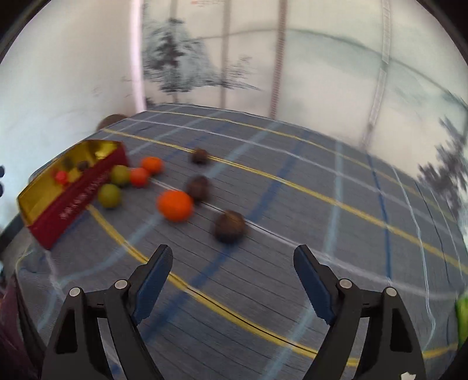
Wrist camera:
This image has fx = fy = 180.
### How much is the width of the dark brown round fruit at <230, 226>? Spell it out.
four centimetres

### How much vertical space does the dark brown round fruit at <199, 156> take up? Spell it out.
two centimetres

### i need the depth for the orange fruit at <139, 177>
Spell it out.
twenty-five centimetres

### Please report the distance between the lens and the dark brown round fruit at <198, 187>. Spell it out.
twenty-three centimetres

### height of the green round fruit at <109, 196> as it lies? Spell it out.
three centimetres

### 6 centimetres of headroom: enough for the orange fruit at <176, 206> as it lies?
yes

